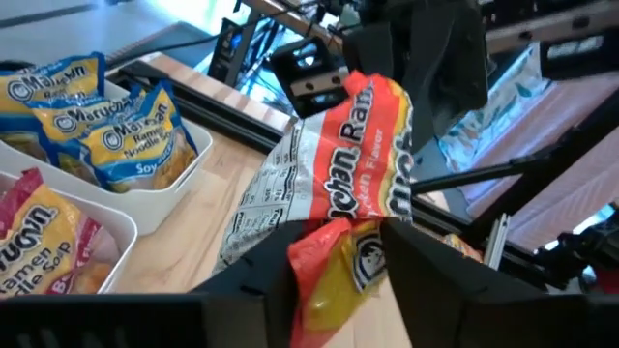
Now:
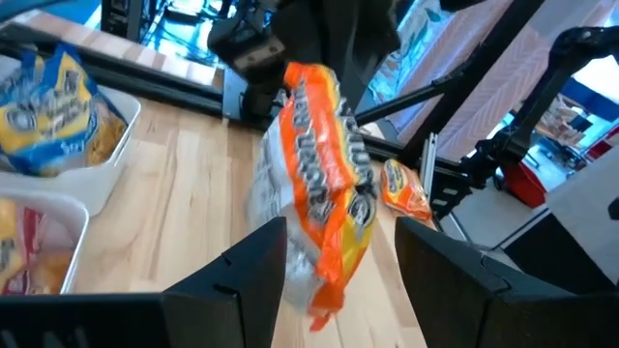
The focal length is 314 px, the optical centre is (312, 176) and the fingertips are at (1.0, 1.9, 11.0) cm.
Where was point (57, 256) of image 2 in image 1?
[101, 267]
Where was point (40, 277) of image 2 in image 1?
[81, 284]
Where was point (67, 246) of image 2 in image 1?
[112, 258]
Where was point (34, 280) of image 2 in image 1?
[75, 286]
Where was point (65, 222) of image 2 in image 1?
[116, 236]
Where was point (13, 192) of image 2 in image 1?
[82, 201]
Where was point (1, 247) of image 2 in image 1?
[56, 250]
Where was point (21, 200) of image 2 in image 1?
[86, 210]
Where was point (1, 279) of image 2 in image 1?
[48, 279]
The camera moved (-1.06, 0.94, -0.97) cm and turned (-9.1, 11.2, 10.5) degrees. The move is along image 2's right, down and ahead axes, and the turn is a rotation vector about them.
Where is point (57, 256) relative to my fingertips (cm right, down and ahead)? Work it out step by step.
Match in image 1: (101, 267)
Lens distortion: small
With the camera's turn undone = (101, 267) rotated by (9.1, -11.2, -10.5) degrees = (30, 272)
Disparity in x = 30 - 57 = -27 px
Pixels from centre = 30 - 312 = -282 px
Depth = (focal length * move right - pixels from centre * move ahead) / disparity = (314 * (-1.06) - (-282) * (-0.97)) / (-27) = (-332.84 - 273.54) / (-27) = -606.38 / (-27) = 22.5 cm
Right of the camera ≈ -18.5 cm
Down from the camera ≈ 5.8 cm
From the fingertips = (right, down, depth) - fingertips = (-18.5, 5.8, 22.5) - (1.0, 1.9, 11.0) = (-19.5, 3.9, 11.5) cm
If I closed now, would that point be between the fingertips? no
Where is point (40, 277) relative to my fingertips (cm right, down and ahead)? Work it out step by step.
Match in image 1: (81, 284)
Lens distortion: small
With the camera's turn undone = (81, 284) rotated by (9.1, -11.2, -10.5) degrees = (11, 295)
Disparity in x = 11 - 40 = -29 px
Pixels from centre = 11 - 312 = -301 px
Depth = (focal length * move right - pixels from centre * move ahead) / disparity = (314 * (-1.06) - (-301) * (-0.97)) / (-29) = (-332.84 - 291.97) / (-29) = -624.81 / (-29) = 21.5 cm
Right of the camera ≈ -18.9 cm
Down from the camera ≈ 7.1 cm
From the fingertips = (right, down, depth) - fingertips = (-18.9, 7.1, 21.5) - (1.0, 1.9, 11.0) = (-19.9, 5.2, 10.5) cm
If I closed now, would that point be between the fingertips? no
